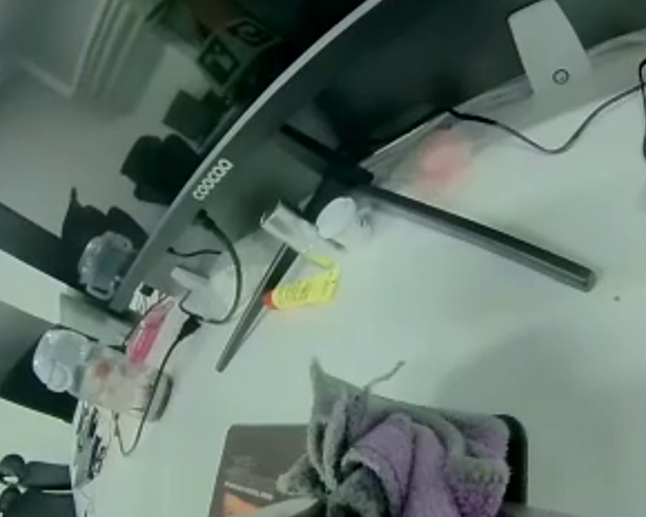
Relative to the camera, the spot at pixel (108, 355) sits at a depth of 16.7 in.
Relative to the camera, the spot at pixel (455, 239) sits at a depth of 7.1 in.
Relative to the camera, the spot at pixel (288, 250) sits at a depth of 11.8 in.
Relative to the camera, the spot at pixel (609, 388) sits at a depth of 3.1 in.
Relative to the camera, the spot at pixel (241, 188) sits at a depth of 12.0 in.
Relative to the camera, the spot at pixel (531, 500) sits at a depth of 3.1 in.
